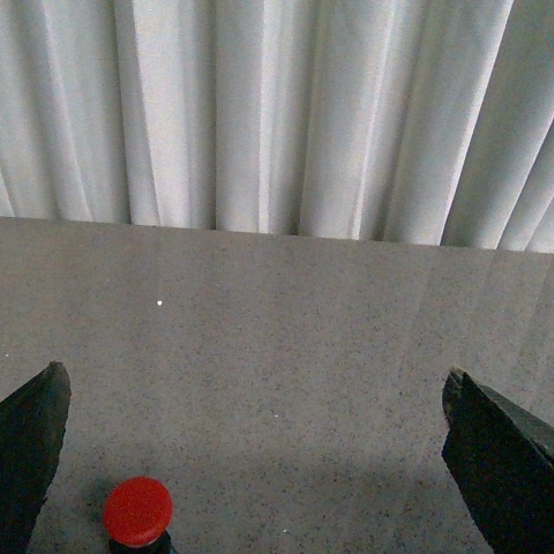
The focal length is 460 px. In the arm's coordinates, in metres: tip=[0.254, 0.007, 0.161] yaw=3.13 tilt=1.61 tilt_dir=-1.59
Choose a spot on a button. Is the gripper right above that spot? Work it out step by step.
Button: pixel (136, 510)
Where the gripper would land: below the image
Error right in the image ≈ -0.045 m
Error up in the image ≈ 0.080 m
Image right, in the arm's axes = (cos(yaw), sin(yaw)) = (cos(3.13), sin(3.13)) = (-1.000, 0.012)
Image up, in the arm's axes = (-sin(yaw), cos(yaw)) = (-0.012, -1.000)
Move = error right · image right + error up · image up = -0.045 · (-1.000, 0.012) + 0.080 · (-0.012, -1.000) = (0.044, -0.081) m
Target = tip + move = (0.254, 0.007) + (0.044, -0.081) = (0.298, -0.074) m
Length of the move = √(0.044² + (-0.081)²) = 0.092 m
Lined up (within 0.02 m)? 0.092 ≥ 0.02, so no
